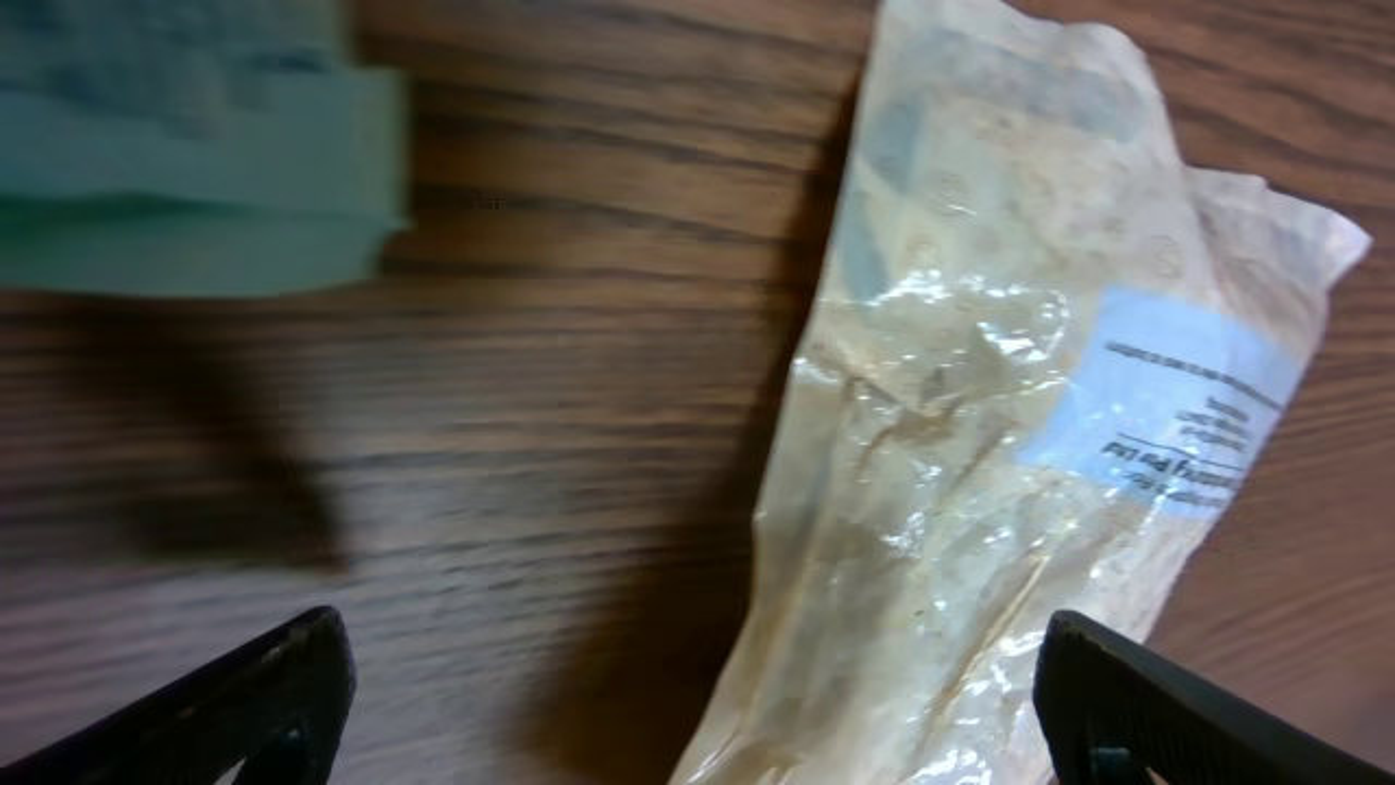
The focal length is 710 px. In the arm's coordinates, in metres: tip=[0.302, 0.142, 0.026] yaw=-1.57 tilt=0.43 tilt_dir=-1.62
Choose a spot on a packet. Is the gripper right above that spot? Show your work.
Packet: at (1062, 336)
Spot straight below the gripper: (608, 513)
Offset right in the image ≈ 0.073 m
Offset up in the image ≈ 0.030 m
Image right, in the arm's axes = (cos(yaw), sin(yaw)) = (cos(-1.57), sin(-1.57)) = (0.001, -1.000)
Image up, in the arm's axes = (-sin(yaw), cos(yaw)) = (1.000, 0.001)
Move = offset right × image right + offset up × image up = 0.073 × (0.001, -1.000) + 0.030 × (1.000, 0.001) = (0.030, -0.073) m
Target = tip + move = (0.302, 0.142) + (0.030, -0.073) = (0.332, 0.069) m
Distance to move = √(0.030² + (-0.073)²) = 0.079 m
Lined up (within 0.02 m)? 0.079 ≥ 0.02, so no
